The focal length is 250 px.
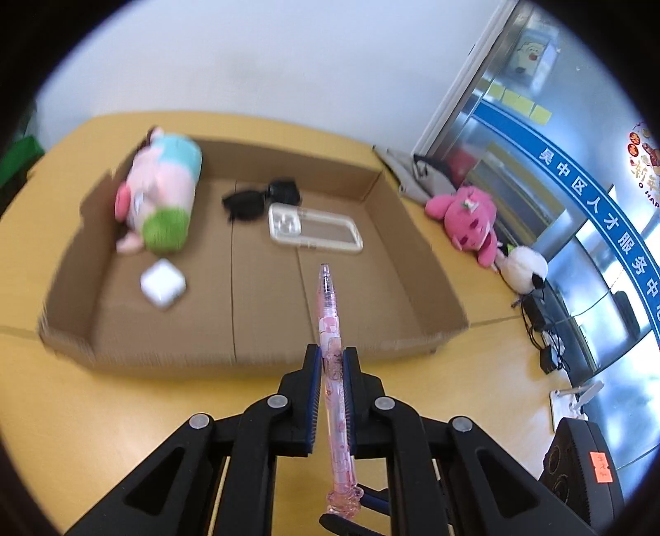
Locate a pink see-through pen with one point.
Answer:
(330,313)

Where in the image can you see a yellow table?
(103, 412)

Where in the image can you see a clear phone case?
(313, 229)

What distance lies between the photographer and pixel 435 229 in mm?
601

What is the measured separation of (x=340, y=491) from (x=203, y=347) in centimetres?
18.1

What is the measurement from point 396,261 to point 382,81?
734 mm

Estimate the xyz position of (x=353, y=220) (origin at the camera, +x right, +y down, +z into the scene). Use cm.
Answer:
(4.0, -12.1, 45.7)

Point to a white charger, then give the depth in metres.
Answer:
(163,285), 0.216 metres

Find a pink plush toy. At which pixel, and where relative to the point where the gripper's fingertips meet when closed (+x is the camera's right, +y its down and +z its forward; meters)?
[159, 198], offset (-0.182, -0.127, 0.081)

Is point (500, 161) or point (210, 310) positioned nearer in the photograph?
point (210, 310)

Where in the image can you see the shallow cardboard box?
[268, 355]

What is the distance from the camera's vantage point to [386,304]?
0.354 m

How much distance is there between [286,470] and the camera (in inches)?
7.21

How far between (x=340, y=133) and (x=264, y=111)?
29.8cm

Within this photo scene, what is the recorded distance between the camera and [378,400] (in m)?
0.080

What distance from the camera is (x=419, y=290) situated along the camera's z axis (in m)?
0.362

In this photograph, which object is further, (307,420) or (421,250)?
(421,250)

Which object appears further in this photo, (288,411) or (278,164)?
(278,164)

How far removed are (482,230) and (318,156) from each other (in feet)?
1.384

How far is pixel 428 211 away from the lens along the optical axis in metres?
0.611

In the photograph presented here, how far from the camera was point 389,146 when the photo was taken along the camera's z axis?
3.008ft

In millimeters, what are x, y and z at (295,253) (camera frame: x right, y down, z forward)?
(-49, -44, 347)

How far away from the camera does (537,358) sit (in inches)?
17.79
